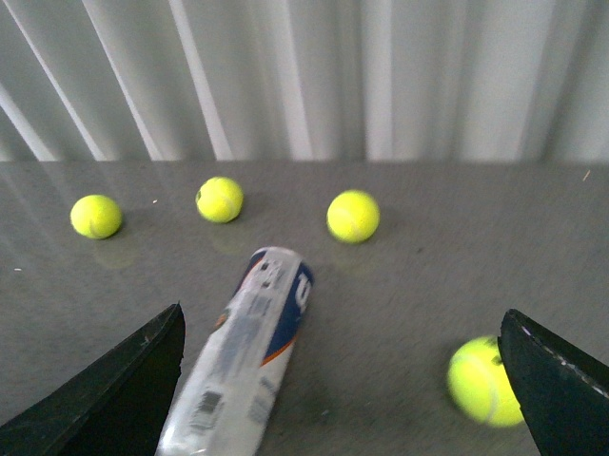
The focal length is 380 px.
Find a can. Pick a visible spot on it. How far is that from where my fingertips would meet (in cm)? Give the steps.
Where the fingertips would meet: at (334, 317), depth ≈ 10.0 cm
Can: at (221, 410), depth ≈ 27.1 cm
Ahead = object depth - fingertip depth = 27.1 - 10.0 = 17.1 cm
Right of the fingertips ≈ -6.8 cm
Down from the fingertips ≈ 10.6 cm
Distance = sqrt(ahead^2 + right^2 + down^2) = sqrt(17.1^2 + (-6.8)^2 + 10.6^2) = 21.2 cm
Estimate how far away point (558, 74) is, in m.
0.551
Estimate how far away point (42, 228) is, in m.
0.625
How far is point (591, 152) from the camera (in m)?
0.590
